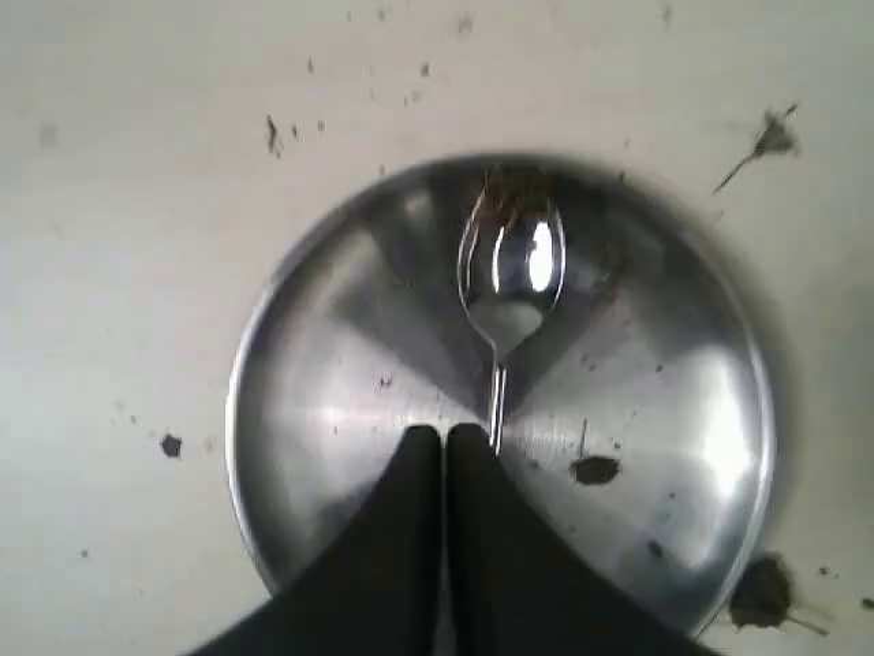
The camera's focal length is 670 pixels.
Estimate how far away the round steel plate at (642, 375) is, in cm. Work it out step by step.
Real span ≈ 20.4 cm
Edges: (236, 356), (770, 409)
Span in pixels = √((770 - 236)² + (409 - 356)²) = 537 px
Depth = focal length × real span / span in pixels = 670 × 20.4 / 537 = 25.5 cm
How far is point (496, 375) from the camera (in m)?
0.260
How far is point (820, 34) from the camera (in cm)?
25.5
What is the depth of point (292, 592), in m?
0.069
